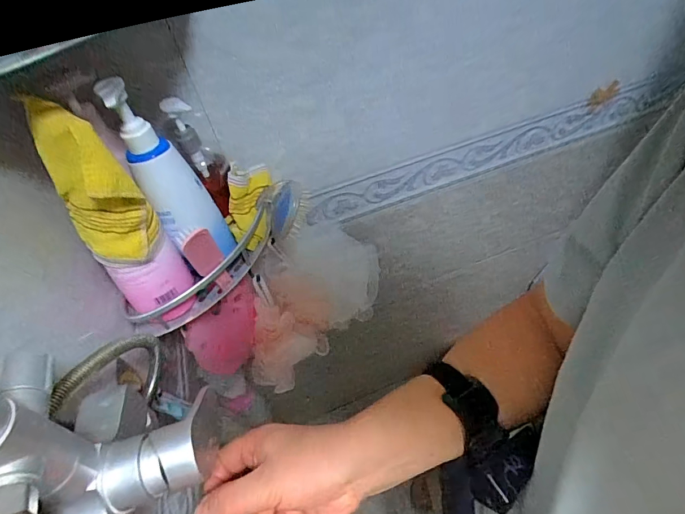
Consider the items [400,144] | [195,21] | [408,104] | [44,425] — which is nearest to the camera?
[44,425]

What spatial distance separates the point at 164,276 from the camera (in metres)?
0.420

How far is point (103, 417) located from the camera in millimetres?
273

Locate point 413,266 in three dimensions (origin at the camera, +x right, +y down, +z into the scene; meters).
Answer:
(0.156, 0.022, 0.854)

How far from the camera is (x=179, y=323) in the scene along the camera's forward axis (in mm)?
453

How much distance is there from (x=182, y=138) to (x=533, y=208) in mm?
693

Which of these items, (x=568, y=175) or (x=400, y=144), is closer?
(x=400, y=144)

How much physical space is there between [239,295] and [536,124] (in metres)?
0.539

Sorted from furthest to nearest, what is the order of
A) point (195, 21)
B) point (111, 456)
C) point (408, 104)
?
point (408, 104) → point (195, 21) → point (111, 456)

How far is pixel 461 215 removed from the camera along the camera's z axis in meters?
0.764

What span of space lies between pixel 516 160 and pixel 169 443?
0.676m

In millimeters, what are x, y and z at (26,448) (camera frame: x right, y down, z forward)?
(-157, 95, 192)

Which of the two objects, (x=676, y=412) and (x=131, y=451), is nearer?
(x=676, y=412)

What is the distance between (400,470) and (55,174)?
36.8 cm

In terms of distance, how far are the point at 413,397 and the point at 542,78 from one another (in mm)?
492

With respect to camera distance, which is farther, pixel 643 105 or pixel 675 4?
pixel 643 105

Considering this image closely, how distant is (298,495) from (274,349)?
267 millimetres

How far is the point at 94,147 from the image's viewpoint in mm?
312

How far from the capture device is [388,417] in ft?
0.998

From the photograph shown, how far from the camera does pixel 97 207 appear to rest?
341 mm

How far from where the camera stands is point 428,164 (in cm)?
62.6

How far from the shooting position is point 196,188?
0.432 meters

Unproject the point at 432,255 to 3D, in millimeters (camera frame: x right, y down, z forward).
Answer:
(196, -3, 841)
